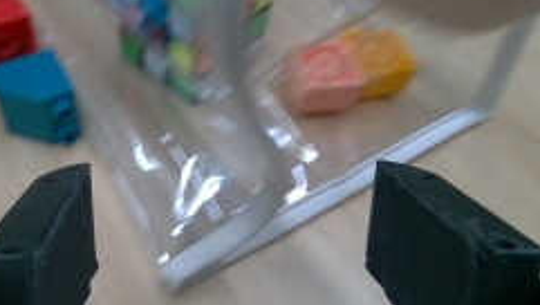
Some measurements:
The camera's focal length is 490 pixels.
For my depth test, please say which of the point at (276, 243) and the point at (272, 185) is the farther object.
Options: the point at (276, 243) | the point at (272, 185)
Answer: the point at (276, 243)
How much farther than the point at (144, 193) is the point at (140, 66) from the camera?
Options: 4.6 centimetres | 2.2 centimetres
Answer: 4.6 centimetres
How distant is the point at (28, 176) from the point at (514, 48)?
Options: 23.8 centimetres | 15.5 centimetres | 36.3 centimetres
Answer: 23.8 centimetres
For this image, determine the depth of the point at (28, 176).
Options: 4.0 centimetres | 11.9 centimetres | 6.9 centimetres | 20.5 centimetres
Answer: 20.5 centimetres
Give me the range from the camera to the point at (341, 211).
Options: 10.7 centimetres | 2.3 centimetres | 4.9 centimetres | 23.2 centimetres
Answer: 23.2 centimetres
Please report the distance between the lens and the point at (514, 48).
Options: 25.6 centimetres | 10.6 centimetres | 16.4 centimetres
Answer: 25.6 centimetres
